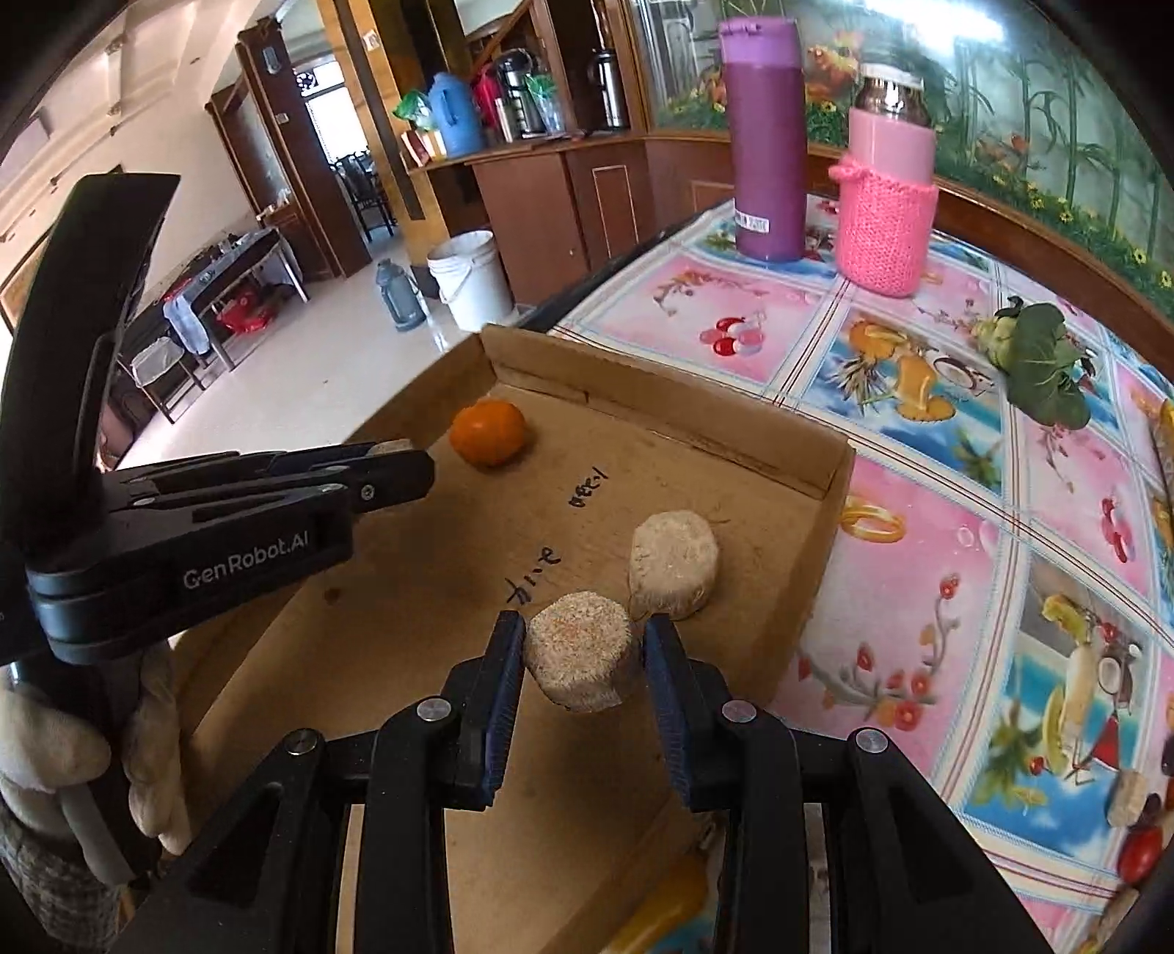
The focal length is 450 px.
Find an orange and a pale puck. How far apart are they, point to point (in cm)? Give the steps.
Orange: pixel (489, 433), depth ≈ 19.8 cm
Pale puck: pixel (673, 563), depth ≈ 14.0 cm
Offset in the image plane ≈ 8.7 cm
Depth offset = 19.8 - 14.0 = 5.8 cm
Straight-line distance = √(offset in the image plane² + depth offset²) = √(8.7² + 5.8²) = 10.5 cm
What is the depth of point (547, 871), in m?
0.112
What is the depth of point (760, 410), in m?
0.165
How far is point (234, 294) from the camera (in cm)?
273.3
